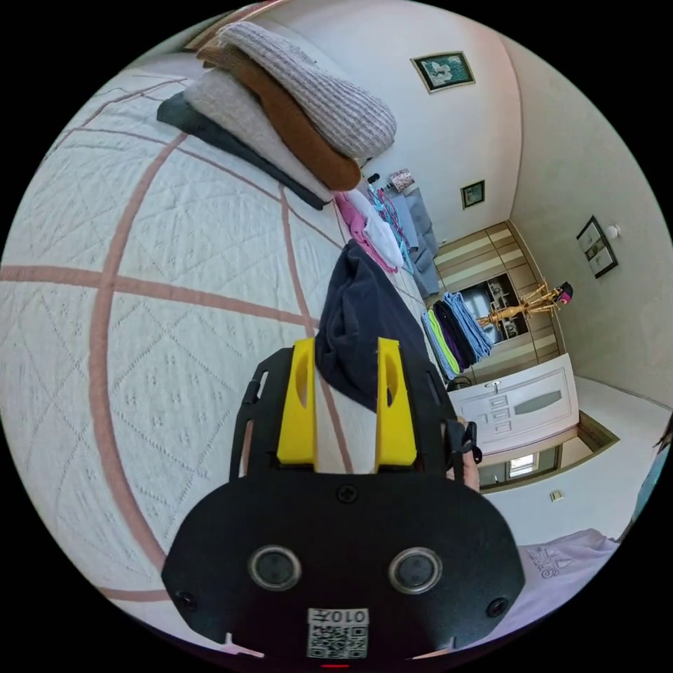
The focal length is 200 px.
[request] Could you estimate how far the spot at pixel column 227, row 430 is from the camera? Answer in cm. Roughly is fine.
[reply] 14
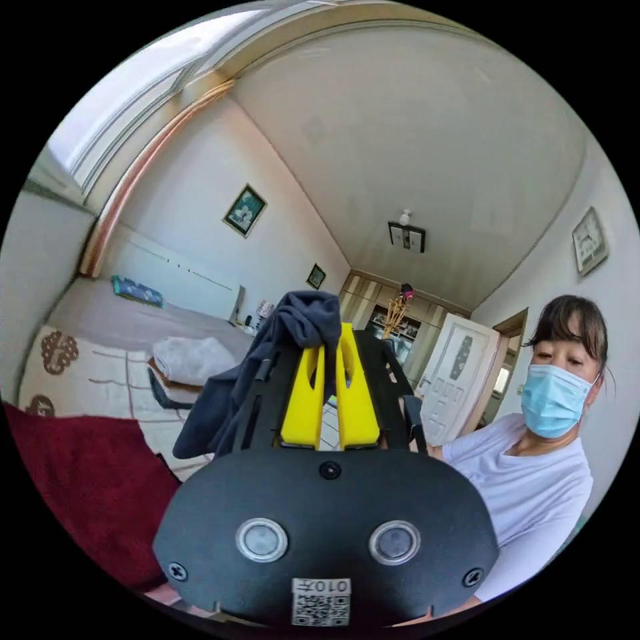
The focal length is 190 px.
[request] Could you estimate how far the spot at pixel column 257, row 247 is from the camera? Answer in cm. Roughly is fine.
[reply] 313
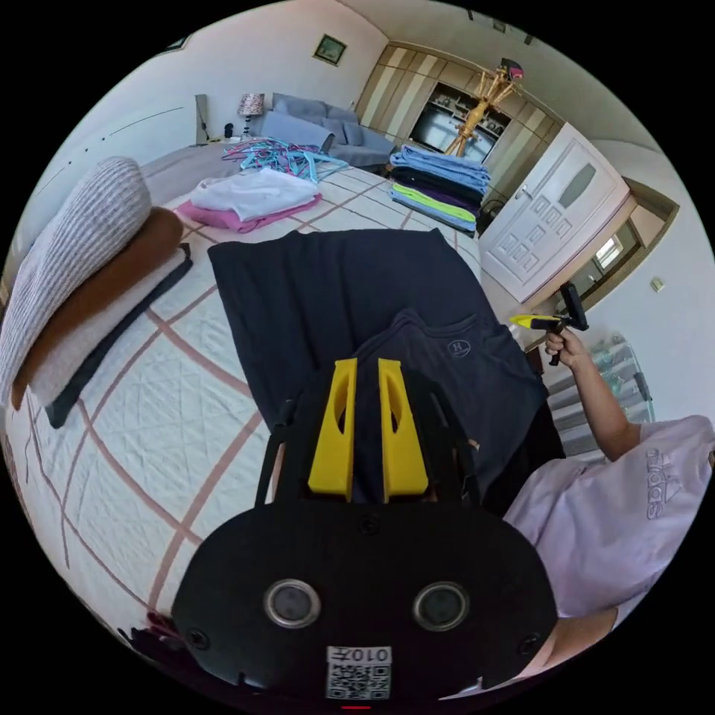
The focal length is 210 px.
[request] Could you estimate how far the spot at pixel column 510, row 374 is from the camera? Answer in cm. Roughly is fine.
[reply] 48
